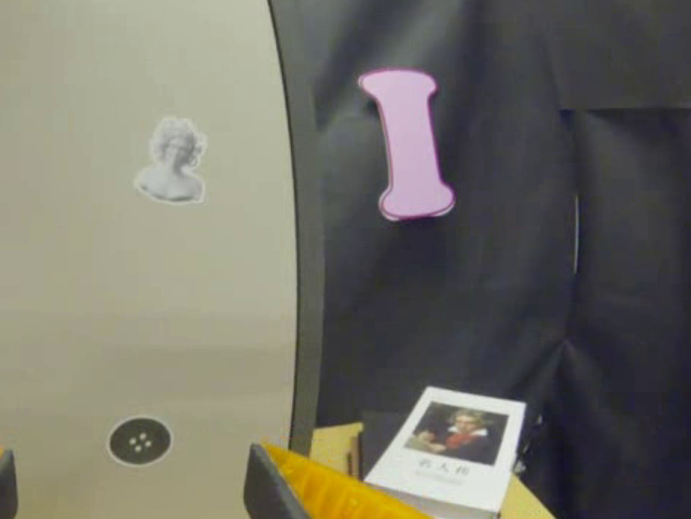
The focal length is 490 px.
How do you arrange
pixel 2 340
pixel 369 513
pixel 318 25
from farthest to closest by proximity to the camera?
pixel 318 25, pixel 2 340, pixel 369 513

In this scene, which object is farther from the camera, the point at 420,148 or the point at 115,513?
the point at 420,148

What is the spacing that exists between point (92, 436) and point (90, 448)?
0.011m

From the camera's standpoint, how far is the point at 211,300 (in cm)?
27.3

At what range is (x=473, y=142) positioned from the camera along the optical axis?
1.010m

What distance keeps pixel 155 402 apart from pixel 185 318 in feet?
0.215

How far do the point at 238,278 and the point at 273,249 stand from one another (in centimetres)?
2.8

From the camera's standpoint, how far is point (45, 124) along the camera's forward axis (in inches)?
8.57

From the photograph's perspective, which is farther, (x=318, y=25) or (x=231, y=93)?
(x=318, y=25)

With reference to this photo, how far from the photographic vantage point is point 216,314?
0.904ft

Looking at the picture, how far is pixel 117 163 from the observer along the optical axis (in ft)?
0.781

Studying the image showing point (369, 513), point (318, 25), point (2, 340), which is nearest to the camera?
point (369, 513)

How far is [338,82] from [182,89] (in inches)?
31.69

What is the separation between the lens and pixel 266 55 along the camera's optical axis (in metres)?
0.261

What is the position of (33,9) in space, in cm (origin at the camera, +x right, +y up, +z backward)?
(-15.0, 17.0, -20.2)

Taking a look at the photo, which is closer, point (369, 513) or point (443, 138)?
point (369, 513)

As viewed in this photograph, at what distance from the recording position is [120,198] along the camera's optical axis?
0.793 ft

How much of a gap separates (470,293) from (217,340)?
0.882 m

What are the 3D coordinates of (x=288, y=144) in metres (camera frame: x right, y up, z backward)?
(-0.029, 0.074, -0.276)

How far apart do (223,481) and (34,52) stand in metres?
0.335

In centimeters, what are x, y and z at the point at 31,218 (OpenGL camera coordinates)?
(-16.6, 3.0, -22.3)

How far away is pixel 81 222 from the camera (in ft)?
0.772

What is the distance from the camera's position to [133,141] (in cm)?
23.9
